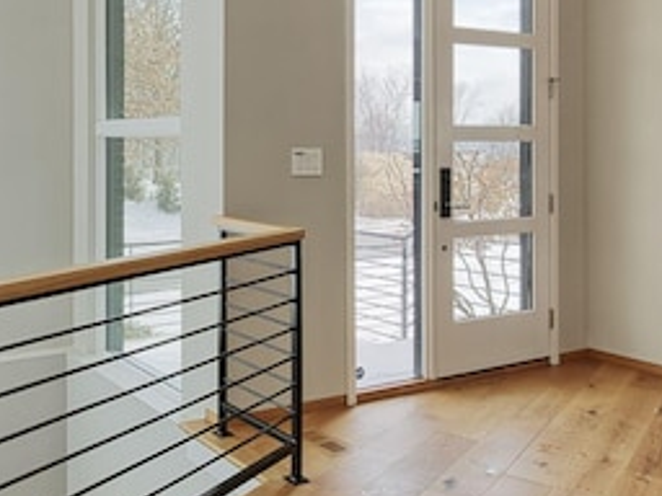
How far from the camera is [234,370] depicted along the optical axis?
11.0ft

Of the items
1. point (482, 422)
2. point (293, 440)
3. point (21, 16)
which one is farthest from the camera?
point (21, 16)

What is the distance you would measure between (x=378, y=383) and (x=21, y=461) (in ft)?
7.99

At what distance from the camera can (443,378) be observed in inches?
164

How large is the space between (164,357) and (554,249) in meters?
2.19

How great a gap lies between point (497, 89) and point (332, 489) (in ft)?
7.67

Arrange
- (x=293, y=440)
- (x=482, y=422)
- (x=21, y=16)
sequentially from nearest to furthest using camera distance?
(x=293, y=440), (x=482, y=422), (x=21, y=16)

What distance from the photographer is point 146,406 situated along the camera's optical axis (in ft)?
13.2

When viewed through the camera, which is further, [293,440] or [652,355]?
[652,355]

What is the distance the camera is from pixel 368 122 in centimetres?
375

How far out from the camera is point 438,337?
410 cm

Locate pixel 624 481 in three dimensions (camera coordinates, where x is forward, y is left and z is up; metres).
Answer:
(3.18, -0.98, -0.79)

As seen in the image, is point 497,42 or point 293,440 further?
point 497,42

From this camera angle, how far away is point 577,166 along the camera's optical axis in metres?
4.68

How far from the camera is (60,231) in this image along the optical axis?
189 inches

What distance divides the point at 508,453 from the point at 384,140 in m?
1.43

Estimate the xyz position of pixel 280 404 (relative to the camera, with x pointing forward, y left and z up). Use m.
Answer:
(3.47, 0.24, -0.66)

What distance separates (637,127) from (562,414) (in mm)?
1612

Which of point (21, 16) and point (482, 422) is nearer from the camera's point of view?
point (482, 422)

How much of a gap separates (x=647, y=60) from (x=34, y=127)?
11.4 feet

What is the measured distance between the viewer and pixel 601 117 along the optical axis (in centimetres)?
463

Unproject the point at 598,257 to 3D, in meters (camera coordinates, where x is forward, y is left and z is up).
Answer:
(4.74, -1.41, -0.01)

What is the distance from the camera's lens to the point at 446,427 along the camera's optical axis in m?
3.58
